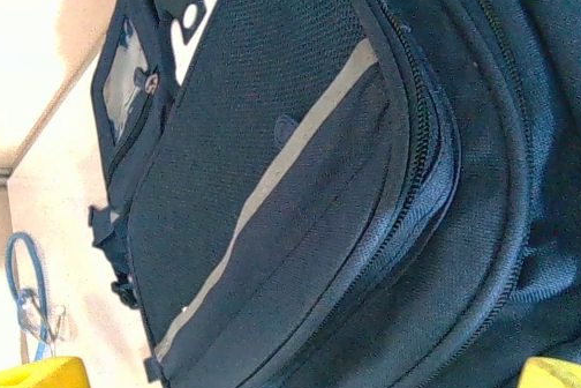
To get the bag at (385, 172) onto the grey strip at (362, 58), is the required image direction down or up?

up

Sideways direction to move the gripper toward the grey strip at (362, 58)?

right

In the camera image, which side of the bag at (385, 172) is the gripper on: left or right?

left

